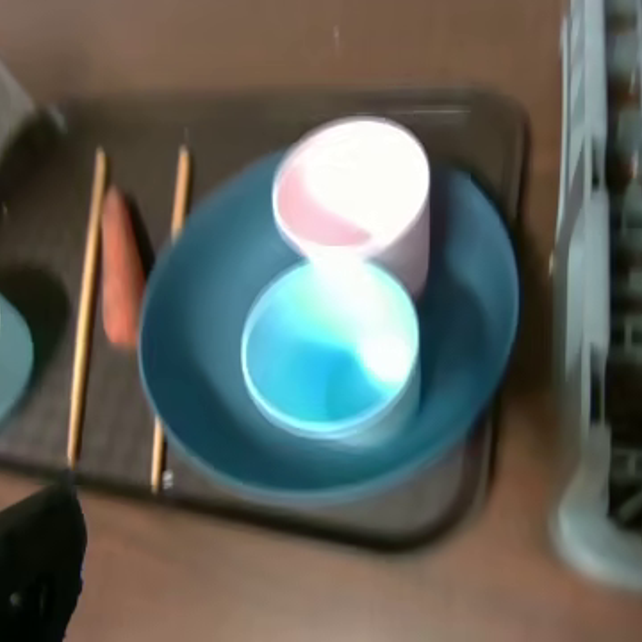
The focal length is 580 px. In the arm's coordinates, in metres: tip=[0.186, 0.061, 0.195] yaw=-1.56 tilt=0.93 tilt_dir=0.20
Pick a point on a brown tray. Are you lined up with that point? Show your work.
Brown tray: at (22, 243)
Going straight down, the gripper lands at: (460, 584)
Error right in the picture ≈ -0.306 m
Error up in the picture ≈ 0.234 m
Picture right, in the arm's axes = (cos(yaw), sin(yaw)) = (cos(-1.56), sin(-1.56)) = (0.011, -1.000)
Picture up, in the arm's axes = (-sin(yaw), cos(yaw)) = (1.000, 0.011)
Move = error right × picture right + error up × picture up = -0.306 × (0.011, -1.000) + 0.234 × (1.000, 0.011) = (0.231, 0.309) m
New position = tip + move = (0.186, 0.061) + (0.231, 0.309) = (0.417, 0.370) m
Distance to move = √(0.231² + 0.309²) = 0.386 m
Lined up (within 0.02 m)? 0.386 ≥ 0.02, so no
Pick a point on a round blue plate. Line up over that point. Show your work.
Round blue plate: at (227, 257)
Going straight down, the gripper lands at: (460, 584)
Error right in the picture ≈ -0.122 m
Error up in the picture ≈ 0.180 m
Picture right, in the arm's axes = (cos(yaw), sin(yaw)) = (cos(-1.56), sin(-1.56)) = (0.011, -1.000)
Picture up, in the arm's axes = (-sin(yaw), cos(yaw)) = (1.000, 0.011)
Move = error right × picture right + error up × picture up = -0.122 × (0.011, -1.000) + 0.180 × (1.000, 0.011) = (0.179, 0.124) m
New position = tip + move = (0.186, 0.061) + (0.179, 0.124) = (0.365, 0.185) m
Distance to move = √(0.179² + 0.124²) = 0.218 m
Lined up before moving (within 0.02 m)? 0.218 ≥ 0.02, so no
